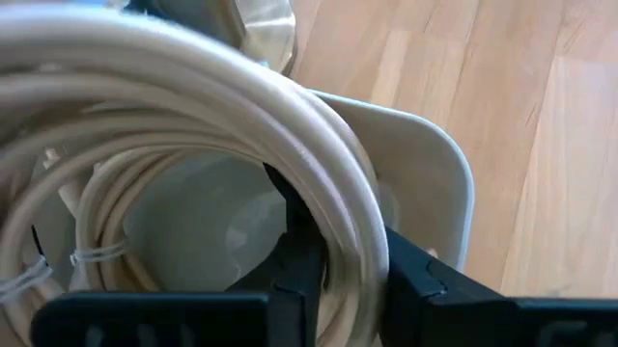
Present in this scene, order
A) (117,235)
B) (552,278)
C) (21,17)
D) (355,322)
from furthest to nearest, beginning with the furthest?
1. (552,278)
2. (117,235)
3. (355,322)
4. (21,17)

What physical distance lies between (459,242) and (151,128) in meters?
0.09

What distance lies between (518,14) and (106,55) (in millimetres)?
210

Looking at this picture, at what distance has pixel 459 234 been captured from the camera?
0.10m

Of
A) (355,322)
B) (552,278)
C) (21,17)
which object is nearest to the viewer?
(21,17)

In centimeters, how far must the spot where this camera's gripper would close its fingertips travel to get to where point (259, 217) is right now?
6.2

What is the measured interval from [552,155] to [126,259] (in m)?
0.22

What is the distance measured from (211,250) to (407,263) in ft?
0.39

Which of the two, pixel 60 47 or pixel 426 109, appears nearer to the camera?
pixel 60 47

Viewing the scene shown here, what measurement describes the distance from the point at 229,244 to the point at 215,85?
0.11 meters

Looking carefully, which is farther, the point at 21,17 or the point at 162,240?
the point at 162,240

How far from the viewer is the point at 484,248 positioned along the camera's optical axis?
16.4 cm

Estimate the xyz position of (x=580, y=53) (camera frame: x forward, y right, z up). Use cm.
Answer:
(17.2, 15.0, 6.9)

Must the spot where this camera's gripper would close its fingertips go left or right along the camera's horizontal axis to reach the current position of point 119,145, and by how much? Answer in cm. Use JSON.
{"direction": "left", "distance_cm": 6.4}

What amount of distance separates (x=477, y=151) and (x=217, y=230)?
0.15m

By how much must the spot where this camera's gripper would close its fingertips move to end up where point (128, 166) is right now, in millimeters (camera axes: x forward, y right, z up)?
(7, -79, 23)

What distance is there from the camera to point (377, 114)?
0.10 metres

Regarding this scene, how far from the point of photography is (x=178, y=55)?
6.1cm

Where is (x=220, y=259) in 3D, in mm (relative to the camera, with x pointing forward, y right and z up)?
(160, -47, -43)

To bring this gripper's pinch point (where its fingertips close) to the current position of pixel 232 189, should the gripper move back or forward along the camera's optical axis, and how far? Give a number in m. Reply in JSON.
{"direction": "forward", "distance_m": 0.052}

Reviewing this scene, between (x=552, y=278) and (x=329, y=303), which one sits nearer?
(x=329, y=303)

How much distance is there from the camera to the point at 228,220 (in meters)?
0.16

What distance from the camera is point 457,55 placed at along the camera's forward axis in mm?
179

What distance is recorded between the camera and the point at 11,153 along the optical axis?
8.1cm

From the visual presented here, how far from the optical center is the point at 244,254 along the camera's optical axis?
6.29 inches

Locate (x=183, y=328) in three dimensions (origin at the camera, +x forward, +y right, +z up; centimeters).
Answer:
(3.6, -1.5, -1.7)

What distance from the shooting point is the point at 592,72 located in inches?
6.70
